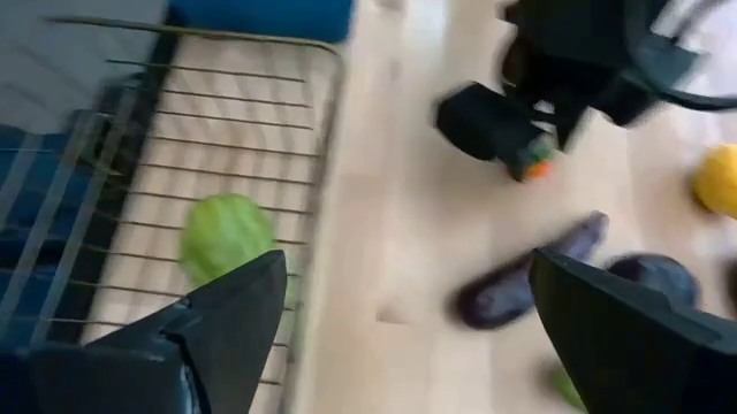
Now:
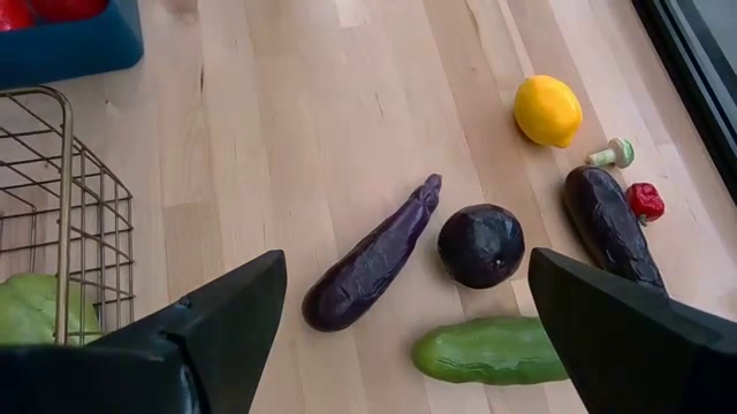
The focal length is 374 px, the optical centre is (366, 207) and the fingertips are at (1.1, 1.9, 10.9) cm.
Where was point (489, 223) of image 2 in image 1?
[664, 272]
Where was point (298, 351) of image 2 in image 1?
[437, 336]
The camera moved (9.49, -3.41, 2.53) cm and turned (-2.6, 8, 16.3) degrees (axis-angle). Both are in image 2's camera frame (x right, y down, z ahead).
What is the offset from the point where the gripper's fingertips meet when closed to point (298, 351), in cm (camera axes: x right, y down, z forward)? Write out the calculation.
In image 1: (437, 336)
Lens distortion: small
Without the rotation = (437, 336) rotated by (2.6, -8, -16.3) degrees = (414, 298)
Disparity in x = 414 − 298 = 116 px
Pixels from centre = 414 − 366 = 48 px
Depth = (focal length × move right − pixels from centre × move ahead) ÷ disparity = (374 × 9.49 − 48 × 2.53) ÷ 116 = (3549.26 − 121.44) ÷ 116 = 3427.82 ÷ 116 = 29.6 cm
Right of the camera = (x − centre x) × depth ÷ focal length = (298 − 366) × 29.6 ÷ 374 = -5.4 cm
Down from the camera = (y − centre y) × depth ÷ focal length = (351 − 207) × 29.6 ÷ 374 = 11.4 cm
Offset = (right, down, depth) − fingertips = (-5.4, 11.4, 29.6) − (1.1, 1.9, 10.9) = (-6.5, 9.5, 18.7) cm
Is that point where the fingertips would close? no
